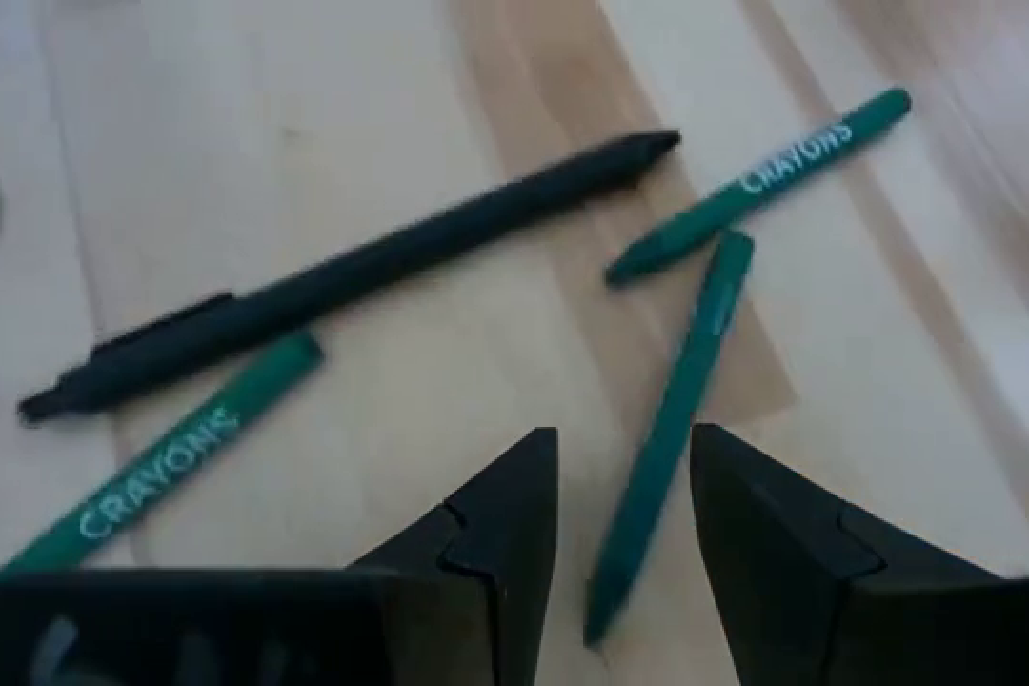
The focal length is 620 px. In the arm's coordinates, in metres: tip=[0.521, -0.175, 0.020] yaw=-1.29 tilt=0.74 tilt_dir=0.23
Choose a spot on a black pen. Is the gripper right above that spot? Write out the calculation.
Black pen: at (159, 353)
Going straight down, the gripper lands at: (619, 473)
Gap right in the picture ≈ -0.093 m
Gap up in the picture ≈ 0.022 m
Picture right, in the arm's axes = (cos(yaw), sin(yaw)) = (cos(-1.29), sin(-1.29)) = (0.277, -0.961)
Picture up, in the arm's axes = (-sin(yaw), cos(yaw)) = (0.961, 0.277)
Move = gap right × picture right + gap up × picture up = -0.093 × (0.277, -0.961) + 0.022 × (0.961, 0.277) = (-0.005, 0.095) m
New position = tip + move = (0.521, -0.175) + (-0.005, 0.095) = (0.516, -0.080) m
Length of the move = √((-0.005)² + 0.095²) = 0.095 m
Lined up (within 0.02 m)? 0.095 ≥ 0.02, so no
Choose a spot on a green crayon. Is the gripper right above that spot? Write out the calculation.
Green crayon: at (869, 121)
Going straight down, the gripper lands at: (619, 473)
Gap right in the picture ≈ 0.064 m
Gap up in the picture ≈ 0.084 m
Picture right, in the arm's axes = (cos(yaw), sin(yaw)) = (cos(-1.29), sin(-1.29)) = (0.277, -0.961)
Picture up, in the arm's axes = (-sin(yaw), cos(yaw)) = (0.961, 0.277)
Move = gap right × picture right + gap up × picture up = 0.064 × (0.277, -0.961) + 0.084 × (0.961, 0.277) = (0.098, -0.038) m
New position = tip + move = (0.521, -0.175) + (0.098, -0.038) = (0.619, -0.213) m
Length of the move = √(0.098² + (-0.038)²) = 0.105 m
Lined up (within 0.02 m)? 0.105 ≥ 0.02, so no
